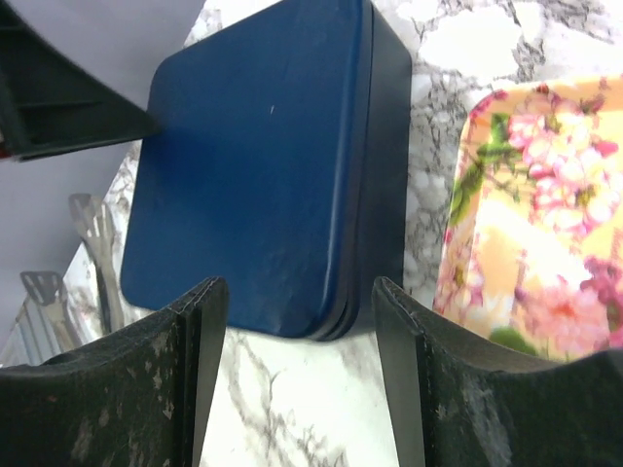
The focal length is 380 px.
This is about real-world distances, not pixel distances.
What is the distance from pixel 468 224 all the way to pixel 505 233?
1.8 centimetres

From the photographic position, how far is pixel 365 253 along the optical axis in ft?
0.60

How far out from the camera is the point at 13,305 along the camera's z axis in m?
0.51

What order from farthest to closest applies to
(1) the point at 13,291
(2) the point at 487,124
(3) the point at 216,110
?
(1) the point at 13,291
(3) the point at 216,110
(2) the point at 487,124

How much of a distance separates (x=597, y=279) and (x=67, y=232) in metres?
0.54

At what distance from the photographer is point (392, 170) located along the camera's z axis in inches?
8.15

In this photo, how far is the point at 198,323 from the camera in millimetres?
108

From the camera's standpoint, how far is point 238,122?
0.716ft

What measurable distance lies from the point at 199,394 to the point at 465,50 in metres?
0.22

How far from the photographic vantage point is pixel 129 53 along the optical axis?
1.294 feet

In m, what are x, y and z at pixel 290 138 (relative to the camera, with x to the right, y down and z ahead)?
(-0.012, -0.050, 0.194)

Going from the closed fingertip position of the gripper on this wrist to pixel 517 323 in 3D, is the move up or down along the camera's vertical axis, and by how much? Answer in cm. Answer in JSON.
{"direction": "down", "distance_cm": 2.2}

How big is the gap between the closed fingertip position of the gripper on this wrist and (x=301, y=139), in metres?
0.08

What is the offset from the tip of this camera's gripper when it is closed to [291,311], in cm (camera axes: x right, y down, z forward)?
(-0.5, 1.5, 2.5)

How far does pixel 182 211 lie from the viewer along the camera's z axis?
23.4cm

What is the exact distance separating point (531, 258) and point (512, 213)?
0.02 m

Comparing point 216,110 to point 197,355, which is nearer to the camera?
point 197,355

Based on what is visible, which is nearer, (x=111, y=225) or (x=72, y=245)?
(x=111, y=225)

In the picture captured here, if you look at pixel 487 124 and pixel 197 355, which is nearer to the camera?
pixel 197 355

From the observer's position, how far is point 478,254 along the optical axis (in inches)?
7.68

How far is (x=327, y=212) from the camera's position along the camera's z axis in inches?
6.79

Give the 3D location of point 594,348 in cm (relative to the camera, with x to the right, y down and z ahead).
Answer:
(12.0, 4.8, 16.2)

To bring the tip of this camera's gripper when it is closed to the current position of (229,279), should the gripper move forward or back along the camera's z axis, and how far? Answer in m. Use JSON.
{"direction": "forward", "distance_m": 0.052}

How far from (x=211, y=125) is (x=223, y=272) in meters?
0.09

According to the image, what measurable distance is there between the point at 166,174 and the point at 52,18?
0.23 meters

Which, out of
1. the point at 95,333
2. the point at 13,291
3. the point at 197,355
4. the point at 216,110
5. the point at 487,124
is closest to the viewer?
the point at 197,355

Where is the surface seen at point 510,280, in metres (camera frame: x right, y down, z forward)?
(0.096, 0.022, 0.185)
